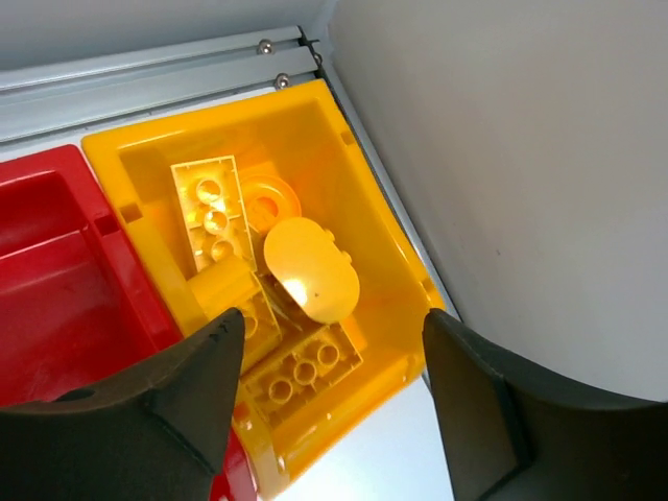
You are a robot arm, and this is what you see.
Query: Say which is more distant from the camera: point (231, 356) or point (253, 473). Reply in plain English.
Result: Between point (231, 356) and point (253, 473), the one lying at greater depth is point (253, 473).
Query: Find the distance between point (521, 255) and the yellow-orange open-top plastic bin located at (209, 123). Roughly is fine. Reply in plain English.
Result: The yellow-orange open-top plastic bin located at (209, 123) lies at a distance from point (521, 255) of about 24 cm.
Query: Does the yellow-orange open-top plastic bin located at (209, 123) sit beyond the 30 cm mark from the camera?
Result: nope
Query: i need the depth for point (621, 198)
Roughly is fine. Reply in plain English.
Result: Along the camera's viewing axis, point (621, 198) is 24 cm out.
